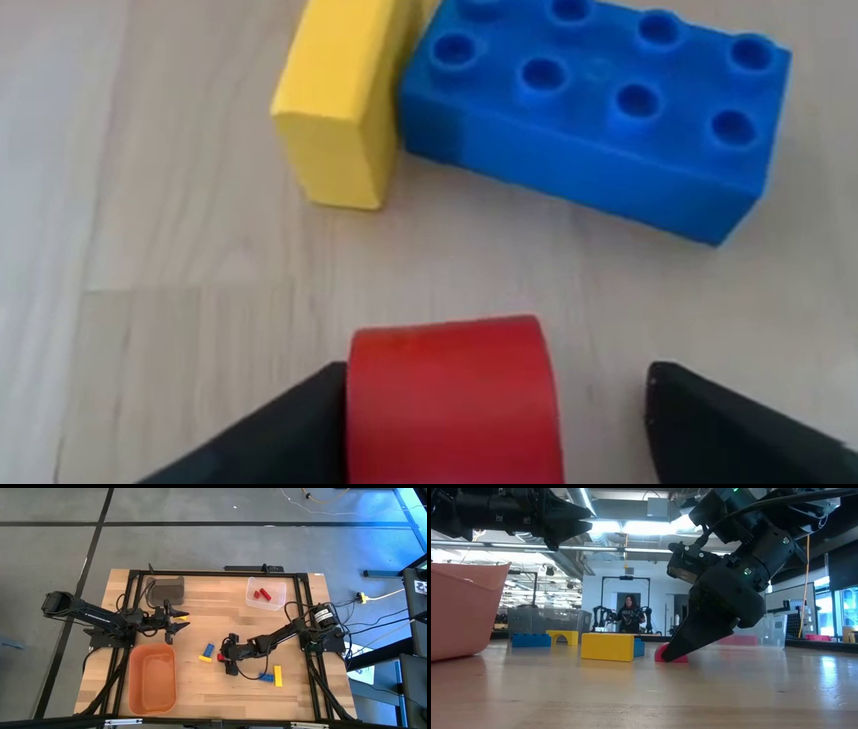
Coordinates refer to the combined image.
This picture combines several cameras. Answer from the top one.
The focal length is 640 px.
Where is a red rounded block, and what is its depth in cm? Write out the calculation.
Location: (454, 441)
Opposite edges: (345, 452), (559, 433)
Apparent size = sqrt((559 - 345)^2 + (452 - 433)^2) = 215 px
Actual size ≈ 3.0 cm
Distance from the camera = focal length * actual size / apparent size = 640 * 3.0 / 215 = 8.9 cm
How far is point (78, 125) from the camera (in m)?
0.135
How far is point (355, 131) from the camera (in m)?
0.104
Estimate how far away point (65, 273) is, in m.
0.123
